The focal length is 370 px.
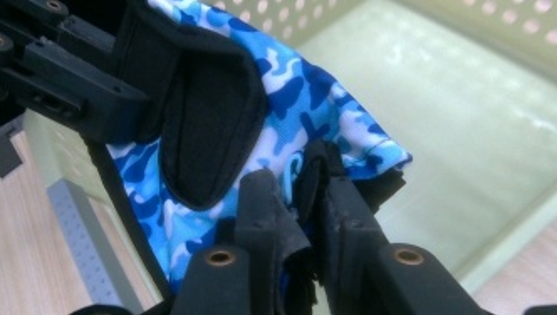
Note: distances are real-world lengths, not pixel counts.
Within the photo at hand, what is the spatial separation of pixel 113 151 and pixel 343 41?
0.211 meters

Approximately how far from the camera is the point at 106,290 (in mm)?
132

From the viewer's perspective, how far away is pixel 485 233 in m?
0.201

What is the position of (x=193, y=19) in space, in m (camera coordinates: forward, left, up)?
(0.105, 0.024, 0.040)

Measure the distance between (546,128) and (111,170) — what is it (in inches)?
9.51

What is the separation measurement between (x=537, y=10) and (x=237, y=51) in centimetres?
22.5

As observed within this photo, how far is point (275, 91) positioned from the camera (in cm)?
8.9

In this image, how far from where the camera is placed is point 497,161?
22.1 cm

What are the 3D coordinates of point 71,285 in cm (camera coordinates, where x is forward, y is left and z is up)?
(22.6, 13.5, -8.4)

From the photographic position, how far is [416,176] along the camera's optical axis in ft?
0.736

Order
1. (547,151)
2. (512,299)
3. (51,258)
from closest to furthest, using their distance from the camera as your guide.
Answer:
(512,299) < (547,151) < (51,258)

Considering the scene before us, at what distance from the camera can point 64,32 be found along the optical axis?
0.130 m

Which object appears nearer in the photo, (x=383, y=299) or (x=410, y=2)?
(x=383, y=299)

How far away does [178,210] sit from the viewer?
0.095 metres

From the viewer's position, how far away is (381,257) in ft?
0.224

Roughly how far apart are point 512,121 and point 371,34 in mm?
117

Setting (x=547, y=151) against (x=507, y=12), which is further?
(x=507, y=12)

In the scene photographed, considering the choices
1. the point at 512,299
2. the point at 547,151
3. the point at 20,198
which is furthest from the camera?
the point at 20,198

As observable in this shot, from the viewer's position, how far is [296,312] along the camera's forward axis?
88 mm

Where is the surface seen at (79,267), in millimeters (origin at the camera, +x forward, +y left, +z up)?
(141, 81, -45)

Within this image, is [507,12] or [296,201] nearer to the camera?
[296,201]

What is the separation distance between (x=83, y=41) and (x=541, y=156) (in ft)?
0.796

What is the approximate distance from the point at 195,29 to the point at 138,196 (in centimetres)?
6.3
